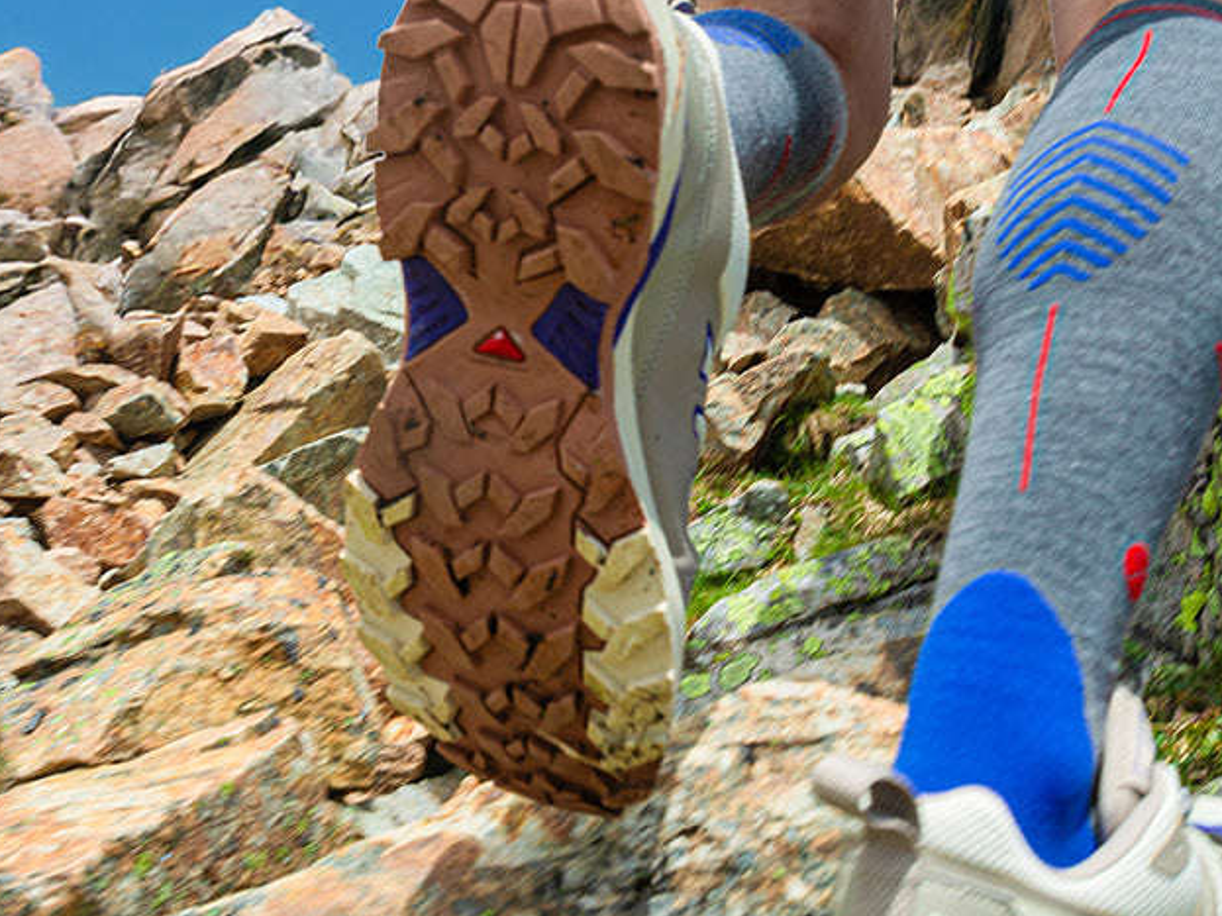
Question: What's the depth of the surface at x=571, y=618 in this frame?
Answer: In this image, the depth of the surface at x=571, y=618 is roughly 62.6 cm.

Question: Pick the nearer of the brown rubber outsole located at x=514, y=367 and the surface at x=865, y=791.
Answer: In the comparison between the brown rubber outsole located at x=514, y=367 and the surface at x=865, y=791, the closer to the camera is the surface at x=865, y=791.

Question: Looking at this photo, what's the depth of the surface at x=522, y=232?
Answer: The surface at x=522, y=232 sits 60.1 cm from the camera.

Question: What depth would a depth sensor at the camera report for the gray knee-high sock located at x=1101, y=361?
Answer: The camera is separated from the gray knee-high sock located at x=1101, y=361 by 58.0 cm.

Question: Would you say the surface at x=548, y=371 lies more than 37 cm from where the camera is? (yes/no)
Answer: yes

Question: How far is the gray knee-high sock located at x=1101, y=361 located from the brown rubber outsole located at x=514, y=367?
Answer: distance from the gray knee-high sock located at x=1101, y=361 to the brown rubber outsole located at x=514, y=367 is roughly 21.2 cm

Question: How far are the surface at x=571, y=618 and the surface at x=865, y=791 from each other?
Answer: The vector from the surface at x=571, y=618 to the surface at x=865, y=791 has a length of 14.1 cm.

